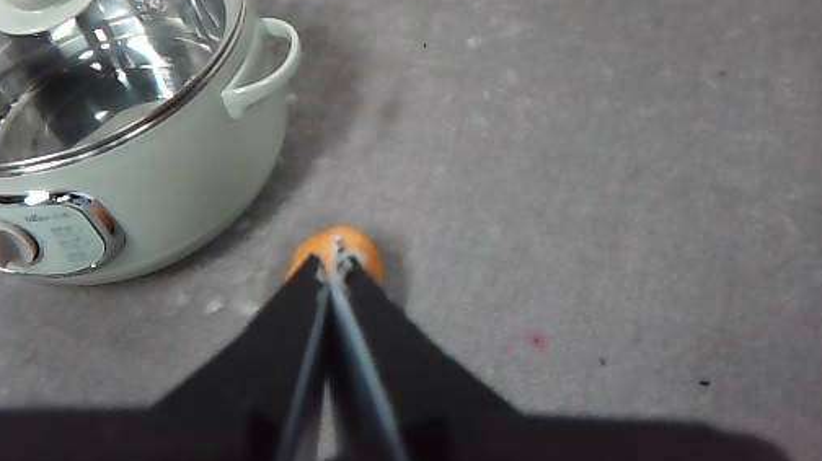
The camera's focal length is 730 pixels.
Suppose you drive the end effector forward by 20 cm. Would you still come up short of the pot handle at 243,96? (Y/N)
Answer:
Y.
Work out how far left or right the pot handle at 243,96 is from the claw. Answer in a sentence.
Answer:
To line the gripper up with the pot handle at 243,96, it needs to move 5.5 cm to the left.
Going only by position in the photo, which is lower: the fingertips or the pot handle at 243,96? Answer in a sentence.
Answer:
In the photo, the fingertips appear lower than the pot handle at 243,96.
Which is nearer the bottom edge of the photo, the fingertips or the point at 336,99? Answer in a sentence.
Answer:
The fingertips are nearer the bottom of the photo than the point at 336,99.
